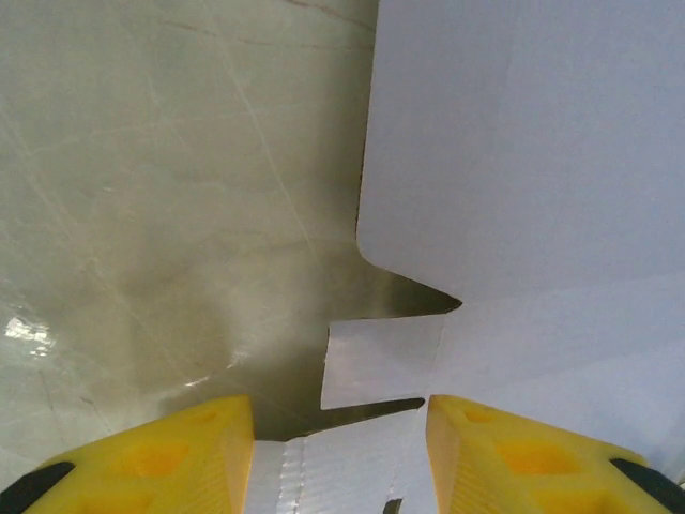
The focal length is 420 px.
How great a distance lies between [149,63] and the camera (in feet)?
0.221

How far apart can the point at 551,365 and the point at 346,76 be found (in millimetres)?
129

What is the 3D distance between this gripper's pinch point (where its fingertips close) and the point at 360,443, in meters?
0.037

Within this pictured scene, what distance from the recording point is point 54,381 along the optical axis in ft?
0.274

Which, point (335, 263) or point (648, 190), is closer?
point (335, 263)

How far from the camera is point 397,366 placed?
4.68 inches

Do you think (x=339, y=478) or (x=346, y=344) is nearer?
(x=346, y=344)

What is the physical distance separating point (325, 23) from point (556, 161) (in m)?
0.073

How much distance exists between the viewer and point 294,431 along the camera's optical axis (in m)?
0.120

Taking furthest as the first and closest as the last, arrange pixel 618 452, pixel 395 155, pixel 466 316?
pixel 466 316, pixel 395 155, pixel 618 452

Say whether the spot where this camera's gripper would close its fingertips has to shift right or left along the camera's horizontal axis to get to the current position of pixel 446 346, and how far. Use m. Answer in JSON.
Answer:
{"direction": "right", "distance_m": 0.032}

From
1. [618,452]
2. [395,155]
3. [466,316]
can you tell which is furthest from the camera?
[466,316]

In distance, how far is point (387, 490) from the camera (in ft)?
0.462

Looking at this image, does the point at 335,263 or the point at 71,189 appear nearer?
the point at 71,189

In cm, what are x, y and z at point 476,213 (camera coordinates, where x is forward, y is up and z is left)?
(11.0, 1.2, -3.7)

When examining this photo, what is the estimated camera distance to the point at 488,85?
0.319 feet

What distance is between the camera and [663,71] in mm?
115

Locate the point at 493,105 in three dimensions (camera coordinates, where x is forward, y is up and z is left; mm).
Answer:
(100, 37, -38)

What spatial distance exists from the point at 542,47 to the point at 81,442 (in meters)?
0.139

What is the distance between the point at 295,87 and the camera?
0.079 m

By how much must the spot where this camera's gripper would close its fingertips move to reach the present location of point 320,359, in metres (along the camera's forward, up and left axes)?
(0.020, 0.008, 0.005)

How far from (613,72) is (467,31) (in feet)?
0.160

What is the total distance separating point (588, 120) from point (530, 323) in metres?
0.064

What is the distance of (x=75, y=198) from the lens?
71 mm

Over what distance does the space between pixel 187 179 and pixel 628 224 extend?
137mm

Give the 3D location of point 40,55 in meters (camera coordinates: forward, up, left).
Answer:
(0.061, 0.030, 0.044)

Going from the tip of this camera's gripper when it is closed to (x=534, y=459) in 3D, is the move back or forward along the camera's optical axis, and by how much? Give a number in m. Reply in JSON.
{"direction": "back", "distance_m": 0.021}
